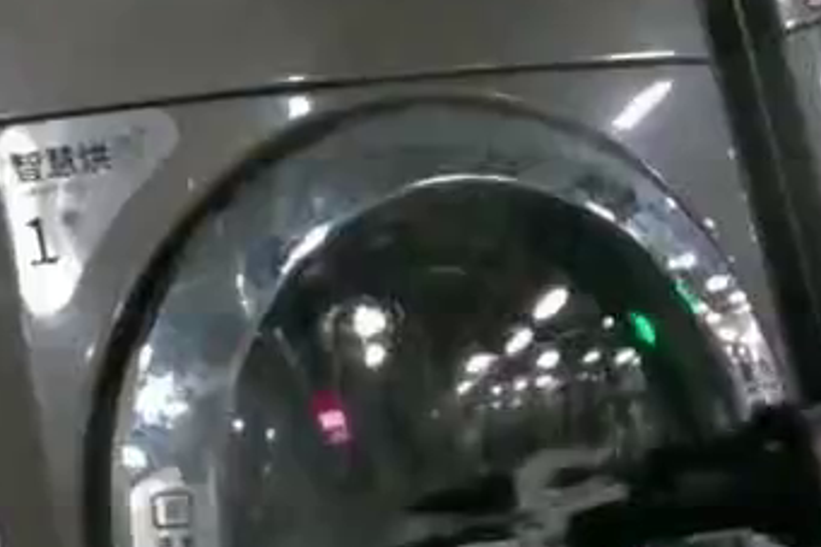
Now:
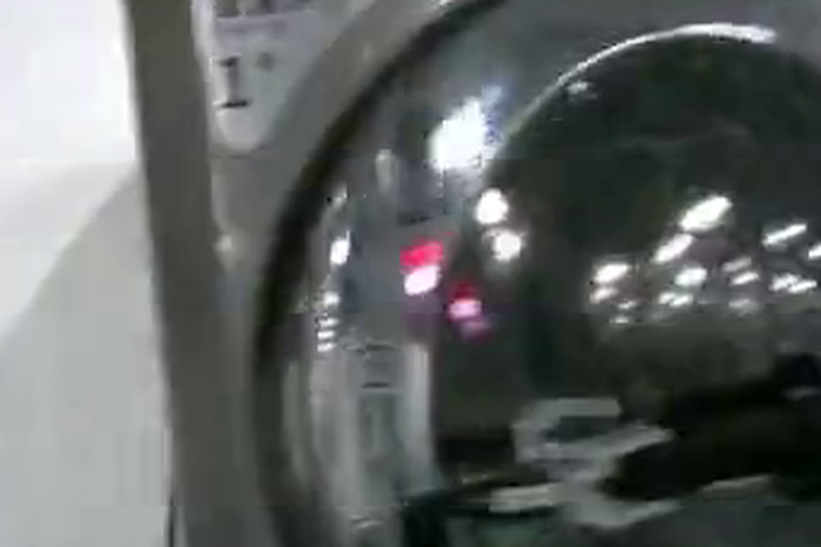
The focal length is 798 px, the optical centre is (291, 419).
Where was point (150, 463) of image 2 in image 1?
out of view
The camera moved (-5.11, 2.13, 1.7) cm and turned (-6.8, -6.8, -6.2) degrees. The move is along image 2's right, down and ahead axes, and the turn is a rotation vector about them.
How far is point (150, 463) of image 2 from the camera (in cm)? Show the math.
Match in image 1: out of view, so can't triangulate
Depth by eye: about 120.4 cm
